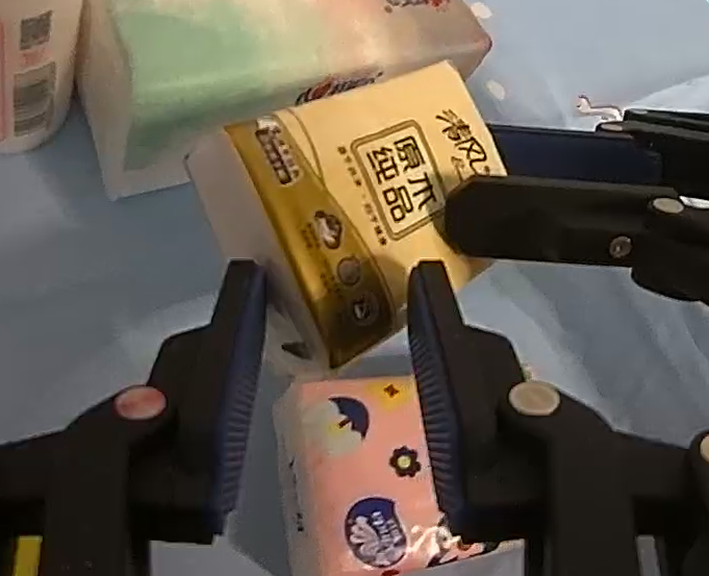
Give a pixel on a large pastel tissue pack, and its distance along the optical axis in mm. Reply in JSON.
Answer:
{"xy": [258, 8], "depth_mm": 157}

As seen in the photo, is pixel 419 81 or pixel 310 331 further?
pixel 419 81

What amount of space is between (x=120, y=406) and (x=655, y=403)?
0.710 feet

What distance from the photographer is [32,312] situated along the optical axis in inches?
6.19

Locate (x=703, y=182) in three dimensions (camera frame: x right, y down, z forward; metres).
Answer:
(0.105, -0.026, 0.172)

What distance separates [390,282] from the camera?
0.434 feet

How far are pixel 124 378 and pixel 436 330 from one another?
9.7 centimetres

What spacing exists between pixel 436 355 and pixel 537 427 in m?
0.02

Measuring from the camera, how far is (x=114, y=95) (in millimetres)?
147

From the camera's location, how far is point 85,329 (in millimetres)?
162

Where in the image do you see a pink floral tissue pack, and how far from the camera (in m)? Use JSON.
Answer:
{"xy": [373, 498], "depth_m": 0.149}

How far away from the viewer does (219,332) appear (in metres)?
0.10

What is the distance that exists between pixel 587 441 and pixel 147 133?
122mm

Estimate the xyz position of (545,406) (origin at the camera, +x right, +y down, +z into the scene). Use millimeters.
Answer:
(25, 17, 83)

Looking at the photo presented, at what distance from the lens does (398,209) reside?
136mm

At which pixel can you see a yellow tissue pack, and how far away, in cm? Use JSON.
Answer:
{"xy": [362, 217], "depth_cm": 13.0}

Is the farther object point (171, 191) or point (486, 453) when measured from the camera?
point (171, 191)

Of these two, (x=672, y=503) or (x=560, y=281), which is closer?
(x=672, y=503)

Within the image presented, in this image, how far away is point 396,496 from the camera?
15.1 cm

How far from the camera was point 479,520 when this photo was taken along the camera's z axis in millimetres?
76
